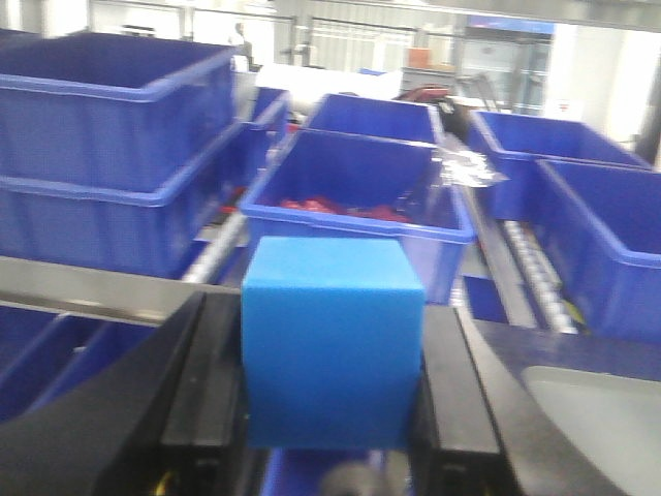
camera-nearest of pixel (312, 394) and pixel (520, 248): pixel (312, 394)
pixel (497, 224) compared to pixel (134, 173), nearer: pixel (134, 173)
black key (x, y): black key not found
